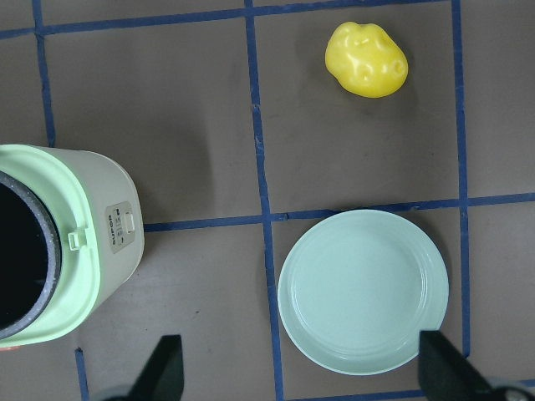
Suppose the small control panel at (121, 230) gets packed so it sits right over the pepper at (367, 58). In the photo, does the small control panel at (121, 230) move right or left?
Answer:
right
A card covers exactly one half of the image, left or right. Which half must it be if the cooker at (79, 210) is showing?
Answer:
right
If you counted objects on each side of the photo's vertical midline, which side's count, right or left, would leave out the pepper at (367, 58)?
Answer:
left
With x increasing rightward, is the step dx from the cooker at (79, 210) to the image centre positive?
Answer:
yes
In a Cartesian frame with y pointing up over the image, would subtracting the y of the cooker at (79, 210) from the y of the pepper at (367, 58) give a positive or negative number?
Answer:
positive
